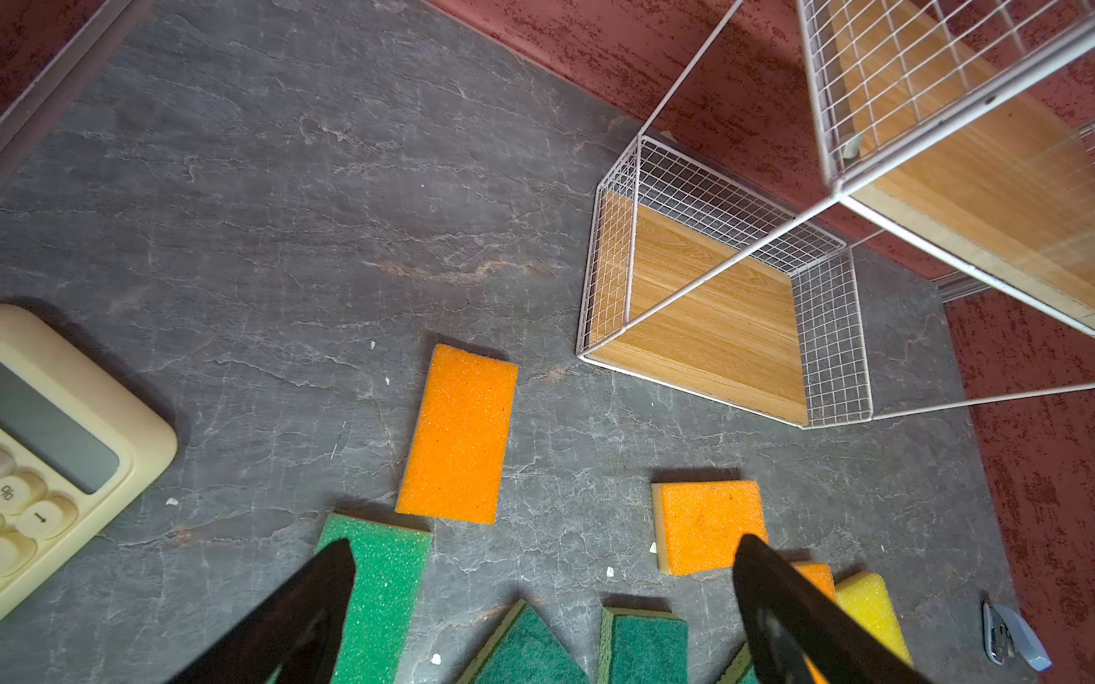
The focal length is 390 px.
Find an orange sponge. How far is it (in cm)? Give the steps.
Pixel: (462, 433)
Opposite edges: (416, 427), (505, 448)
Apparent span = sqrt((505 - 416)^2 + (448 - 427)^2) = 91 px
Actual span ≈ 6.8 cm
Depth = focal length * actual span / apparent span = 390 * 6.8 / 91 = 29.1 cm
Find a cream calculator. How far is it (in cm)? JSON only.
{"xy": [85, 445], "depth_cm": 20.9}
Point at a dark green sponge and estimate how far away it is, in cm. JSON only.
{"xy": [522, 656], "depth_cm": 26.3}
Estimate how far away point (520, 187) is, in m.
0.403
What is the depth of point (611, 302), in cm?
38.3
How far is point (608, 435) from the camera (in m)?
0.359
